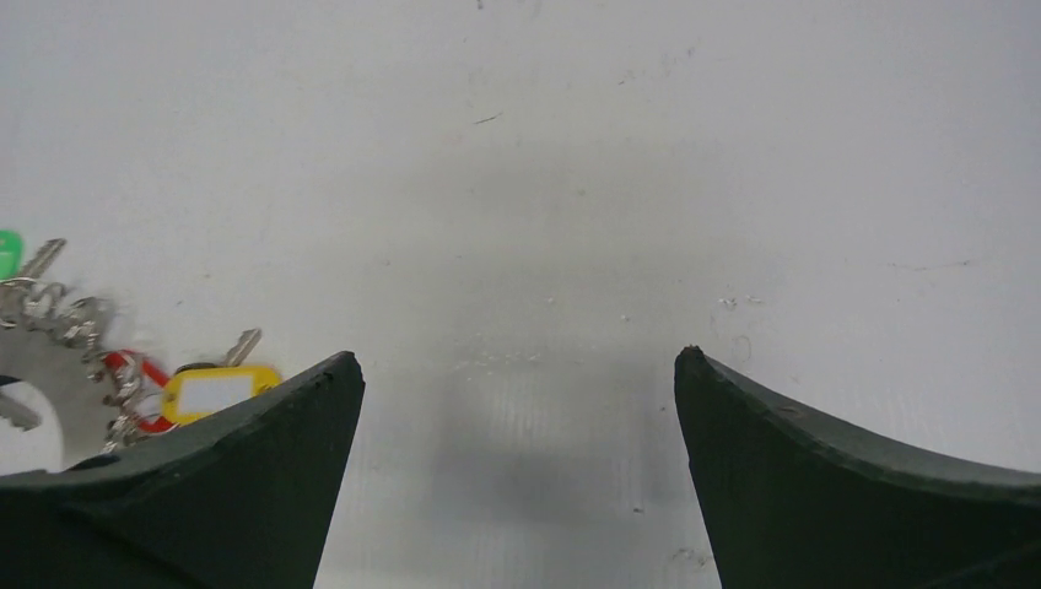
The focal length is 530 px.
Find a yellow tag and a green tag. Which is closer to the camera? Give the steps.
Yellow tag: pixel (204, 392), depth ~ 21.4 cm
Green tag: pixel (9, 238), depth ~ 25.4 cm
Depths: 21.4 < 25.4
Closer: yellow tag
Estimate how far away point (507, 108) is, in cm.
23.2
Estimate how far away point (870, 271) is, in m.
0.190
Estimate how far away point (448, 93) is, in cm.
23.8
